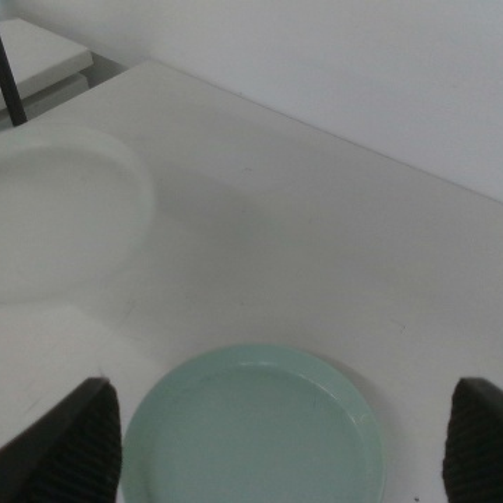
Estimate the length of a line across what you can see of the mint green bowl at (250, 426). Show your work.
Real span ≈ 18.3 cm
Edges: (130, 423), (376, 423)
Span in the image = 376 - 130 = 246 px
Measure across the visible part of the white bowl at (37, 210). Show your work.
Real span ≈ 14.9 cm
Edges: (0, 134), (66, 292)
Span in the image = √((66 - 0)² + (292 - 134)²) = 171 px
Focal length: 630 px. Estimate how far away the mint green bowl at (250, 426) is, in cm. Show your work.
Distance = focal length × real span / span in the image = 630 × 18.3 / 246 = 46.9 cm
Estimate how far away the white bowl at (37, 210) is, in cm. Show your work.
Distance = focal length × real span / span in the image = 630 × 14.9 / 171 = 54.9 cm
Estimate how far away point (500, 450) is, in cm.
9.6
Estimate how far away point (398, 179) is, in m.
0.691
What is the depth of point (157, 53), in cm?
90.9
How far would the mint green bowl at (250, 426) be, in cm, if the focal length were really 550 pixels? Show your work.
Distance = focal length × real span / span in the image = 550 × 18.3 / 246 = 40.9 cm
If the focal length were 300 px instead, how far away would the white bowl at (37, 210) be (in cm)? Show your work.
Distance = focal length × real span / span in the image = 300 × 14.9 / 171 = 26.1 cm
